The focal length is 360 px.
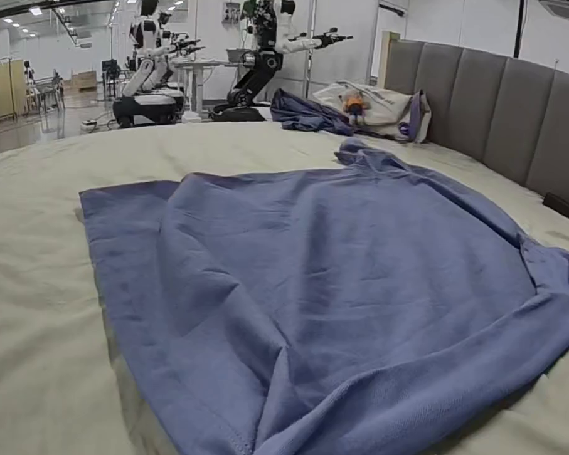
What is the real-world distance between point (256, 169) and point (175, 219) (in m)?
0.296

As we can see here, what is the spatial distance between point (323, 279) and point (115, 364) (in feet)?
0.517

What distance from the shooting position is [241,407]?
149 millimetres

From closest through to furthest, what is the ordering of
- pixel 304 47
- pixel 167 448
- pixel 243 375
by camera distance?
1. pixel 167 448
2. pixel 243 375
3. pixel 304 47

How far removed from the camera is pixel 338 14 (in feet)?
9.841

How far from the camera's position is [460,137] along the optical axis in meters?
1.038

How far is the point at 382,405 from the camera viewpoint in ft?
0.495

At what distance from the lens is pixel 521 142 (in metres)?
0.857

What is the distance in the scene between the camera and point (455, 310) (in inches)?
10.27

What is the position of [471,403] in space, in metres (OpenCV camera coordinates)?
(0.106, 0.089, 0.163)

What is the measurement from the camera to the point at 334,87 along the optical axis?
1.196 meters

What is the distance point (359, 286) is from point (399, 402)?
11.4 cm

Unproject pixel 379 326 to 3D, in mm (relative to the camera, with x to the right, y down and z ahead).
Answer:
(65, 64, 228)

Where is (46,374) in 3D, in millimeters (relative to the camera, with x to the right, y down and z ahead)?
(-146, 83, 171)

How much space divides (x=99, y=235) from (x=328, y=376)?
25.5 centimetres

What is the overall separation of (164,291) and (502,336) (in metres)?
0.239

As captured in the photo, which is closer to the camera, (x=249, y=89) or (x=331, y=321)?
(x=331, y=321)

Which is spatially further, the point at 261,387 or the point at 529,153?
the point at 529,153

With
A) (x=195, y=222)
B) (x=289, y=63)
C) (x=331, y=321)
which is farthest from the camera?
(x=289, y=63)

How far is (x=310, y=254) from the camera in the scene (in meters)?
0.289

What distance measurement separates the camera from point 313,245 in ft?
0.997

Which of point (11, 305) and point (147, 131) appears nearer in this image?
point (11, 305)

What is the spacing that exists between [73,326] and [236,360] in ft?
0.420
